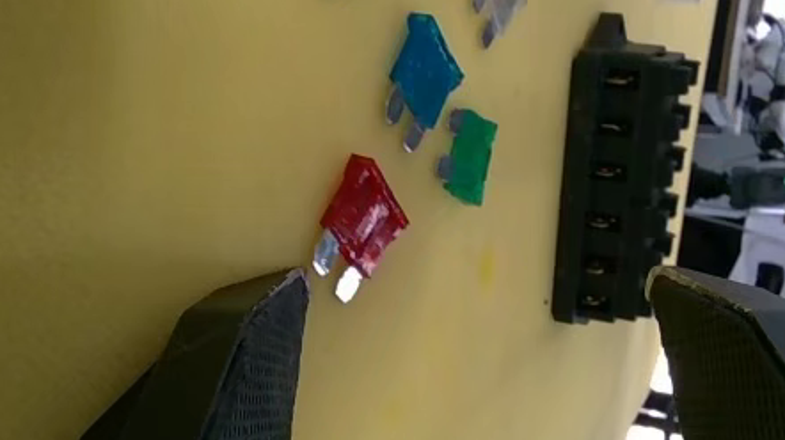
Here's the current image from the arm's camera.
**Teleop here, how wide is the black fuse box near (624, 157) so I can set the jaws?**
3.6 centimeters

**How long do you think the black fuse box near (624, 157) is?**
9.5 centimeters

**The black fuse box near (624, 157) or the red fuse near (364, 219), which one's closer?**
the red fuse

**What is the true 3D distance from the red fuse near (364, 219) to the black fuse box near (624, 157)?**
13.3 centimeters

